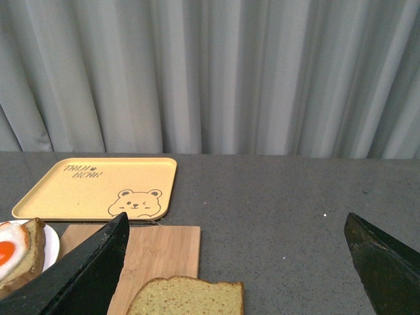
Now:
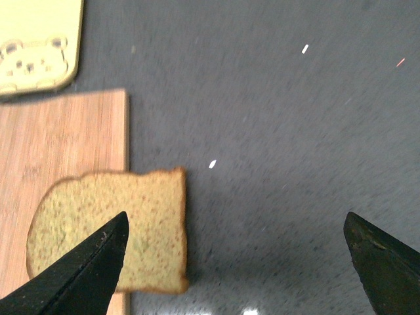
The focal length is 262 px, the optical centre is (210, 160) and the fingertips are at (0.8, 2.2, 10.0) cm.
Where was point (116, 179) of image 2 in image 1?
[194, 283]
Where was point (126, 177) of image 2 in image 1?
[201, 283]
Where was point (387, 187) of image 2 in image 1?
out of view
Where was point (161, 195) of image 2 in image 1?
[226, 300]
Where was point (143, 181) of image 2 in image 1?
[213, 288]
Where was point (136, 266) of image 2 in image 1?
out of view
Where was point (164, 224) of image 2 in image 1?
out of view
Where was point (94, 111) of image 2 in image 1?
[177, 238]
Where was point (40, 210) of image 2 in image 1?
[136, 299]
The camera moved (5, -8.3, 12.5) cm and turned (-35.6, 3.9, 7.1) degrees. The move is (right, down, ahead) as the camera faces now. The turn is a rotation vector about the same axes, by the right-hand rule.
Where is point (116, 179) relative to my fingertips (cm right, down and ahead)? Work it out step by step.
In image 1: (194, 283)
Lens distortion: small
Without the rotation = (194, 283) rotated by (35.6, -3.9, -7.1) degrees = (182, 114)
Shift in x = 182 − 116 = 66 px
Pixels from centre = 182 − 210 = -28 px
Depth = (focal length × move right − pixels from centre × move ahead) / shift = (262 × 5 − (-28) × 12.5) / 66 = (1310 − (-350)) / 66 = 1660 / 66 = 25.2 cm
Right of the camera = (x − centre x) × depth / focal length = (116 − 210) × 25.2 / 262 = -9.0 cm
Down from the camera = (y − centre y) × depth / focal length = (179 − 160) × 25.2 / 262 = 1.8 cm
From the fingertips = (right, down, depth) − fingertips = (-9.0, 1.8, 25.2) − (0.8, 2.2, 10.0) = (-9.8, -0.4, 15.2) cm
Between the fingers? no
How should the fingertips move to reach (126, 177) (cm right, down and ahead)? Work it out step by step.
In image 1: (201, 283)
Lens distortion: small
Without the rotation = (201, 283) rotated by (35.6, -3.9, -7.1) degrees = (188, 113)
Shift in y = 113 − 177 = -64 px
Pixels from centre = 113 − 160 = -47 px
Depth = (focal length × move down − pixels from centre × move ahead) / shift = (262 × (-8.3) − (-47) × 12.5) / (-64) = (-2174.6 − (-587.5)) / (-64) = -1587.1 / (-64) = 24.8 cm
Right of the camera = (x − centre x) × depth / focal length = (126 − 210) × 24.8 / 262 = -8.0 cm
Down from the camera = (y − centre y) × depth / focal length = (177 − 160) × 24.8 / 262 = 1.6 cm
From the fingertips = (right, down, depth) − fingertips = (-8.0, 1.6, 24.8) − (0.8, 2.2, 10.0) = (-8.8, -0.6, 14.8) cm
Between the fingers? no
